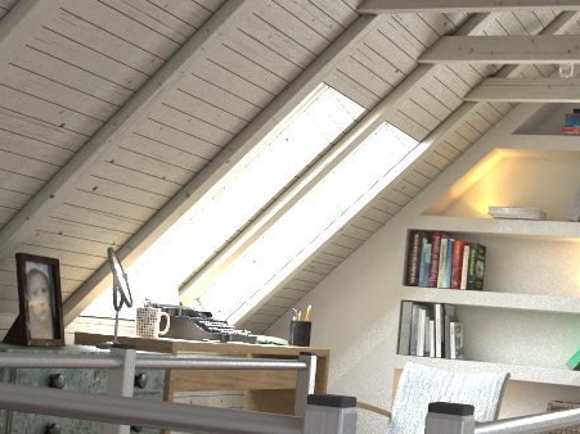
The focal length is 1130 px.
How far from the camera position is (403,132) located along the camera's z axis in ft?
15.8

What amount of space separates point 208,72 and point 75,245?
0.76 meters

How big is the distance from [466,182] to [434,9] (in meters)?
1.89

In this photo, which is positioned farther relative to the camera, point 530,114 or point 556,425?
point 530,114

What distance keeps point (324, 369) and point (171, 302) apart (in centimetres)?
84

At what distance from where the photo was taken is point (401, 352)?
5199mm

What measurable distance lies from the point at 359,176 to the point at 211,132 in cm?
133

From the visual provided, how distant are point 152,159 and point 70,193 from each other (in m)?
0.32

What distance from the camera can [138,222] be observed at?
383 centimetres

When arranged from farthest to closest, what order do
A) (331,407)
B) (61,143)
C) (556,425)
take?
(61,143) > (556,425) > (331,407)

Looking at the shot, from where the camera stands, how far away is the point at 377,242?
5311 millimetres

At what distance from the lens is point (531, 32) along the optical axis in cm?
456

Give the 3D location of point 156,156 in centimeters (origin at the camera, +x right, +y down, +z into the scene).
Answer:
(-41, -18, 355)

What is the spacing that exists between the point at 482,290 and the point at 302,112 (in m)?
1.49

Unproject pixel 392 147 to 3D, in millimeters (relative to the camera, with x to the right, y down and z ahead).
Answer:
(436, -292, 4812)

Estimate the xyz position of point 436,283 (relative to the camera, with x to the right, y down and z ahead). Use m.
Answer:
(0.68, 0.30, 5.19)

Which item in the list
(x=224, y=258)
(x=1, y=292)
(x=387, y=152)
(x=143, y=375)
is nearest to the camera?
(x=143, y=375)

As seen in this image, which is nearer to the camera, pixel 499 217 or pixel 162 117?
pixel 162 117

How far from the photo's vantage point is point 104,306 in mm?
4341

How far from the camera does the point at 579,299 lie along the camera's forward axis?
488 cm

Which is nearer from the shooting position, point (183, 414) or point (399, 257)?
point (183, 414)

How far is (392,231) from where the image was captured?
5.28 metres

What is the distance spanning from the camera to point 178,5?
3026 mm
